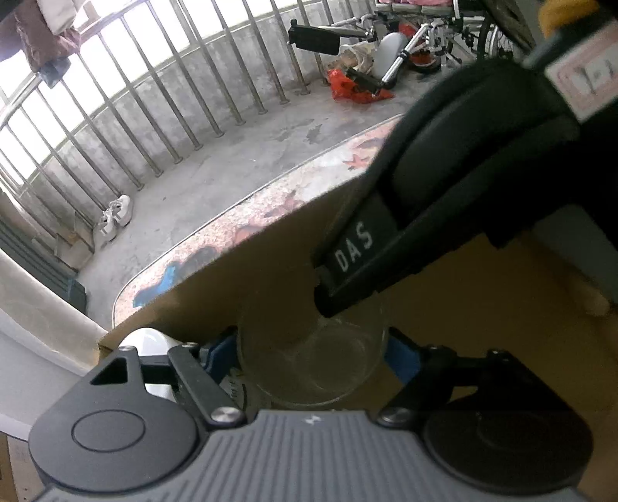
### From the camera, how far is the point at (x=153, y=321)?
14.4 centimetres

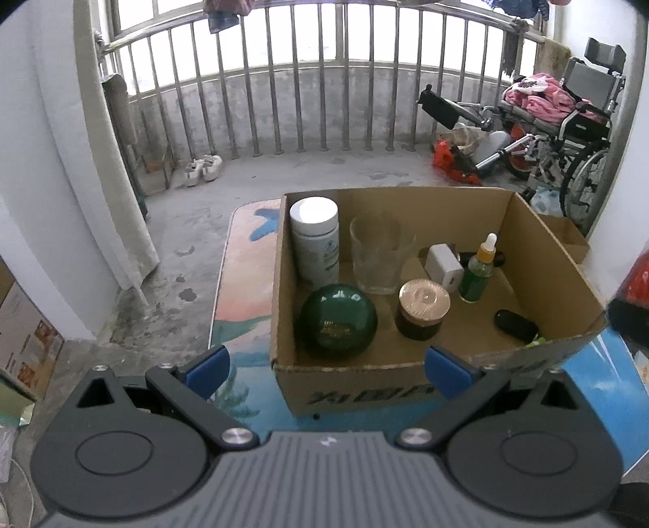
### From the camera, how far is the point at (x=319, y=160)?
177.2 centimetres

